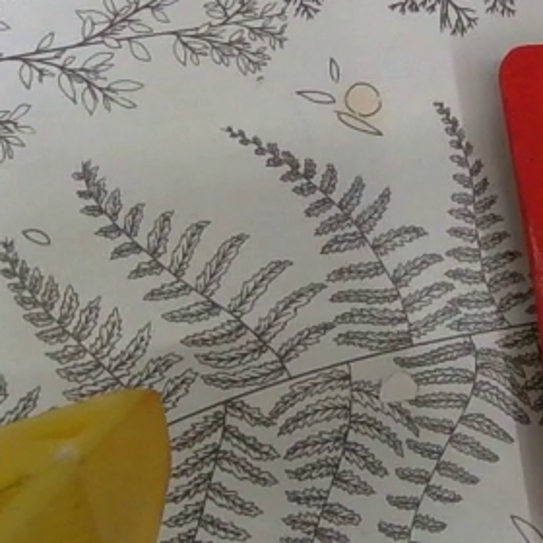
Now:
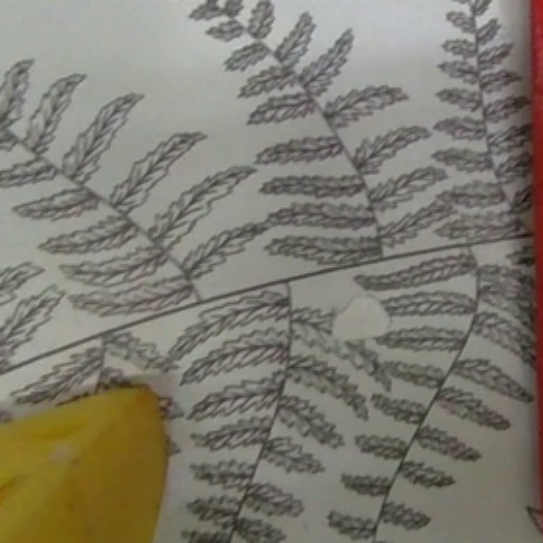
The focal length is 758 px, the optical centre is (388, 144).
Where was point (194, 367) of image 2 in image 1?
[287, 423]
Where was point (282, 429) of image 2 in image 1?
[346, 465]
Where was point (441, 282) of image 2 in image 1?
[451, 361]
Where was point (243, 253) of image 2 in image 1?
[319, 343]
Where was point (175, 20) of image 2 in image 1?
[270, 182]
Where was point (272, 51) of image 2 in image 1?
[336, 203]
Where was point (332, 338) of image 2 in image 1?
[379, 401]
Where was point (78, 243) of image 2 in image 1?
[207, 339]
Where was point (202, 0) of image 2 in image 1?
[288, 168]
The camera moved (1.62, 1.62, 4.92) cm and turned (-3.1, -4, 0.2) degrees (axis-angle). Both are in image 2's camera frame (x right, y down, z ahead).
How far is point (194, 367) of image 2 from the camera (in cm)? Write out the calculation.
Match in image 1: (287, 423)
Lens distortion: small
With the camera's turn undone = (287, 423) rotated by (3.1, 4, -0.2) degrees = (343, 376)
Shift in x = 343 - 194 = 149 px
Pixels from centre = 343 - 388 = -45 px
Depth = (focal length * move right - pixels from centre * move ahead) / shift = (758 * 1.62 - (-45) * 4.92) / 149 = (1227.96 - (-221.4)) / 149 = 1449.36 / 149 = 9.7 cm
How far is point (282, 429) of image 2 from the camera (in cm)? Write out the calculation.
Match in image 1: (346, 465)
Lens distortion: small
With the camera's turn undone = (346, 465) rotated by (3.1, 4, -0.2) degrees = (400, 417)
Shift in x = 400 - 282 = 118 px
Pixels from centre = 400 - 388 = 12 px
Depth = (focal length * move right - pixels from centre * move ahead) / shift = (758 * 1.62 - 12 * 4.92) / 118 = (1227.96 - 59.04) / 118 = 1168.92 / 118 = 9.9 cm
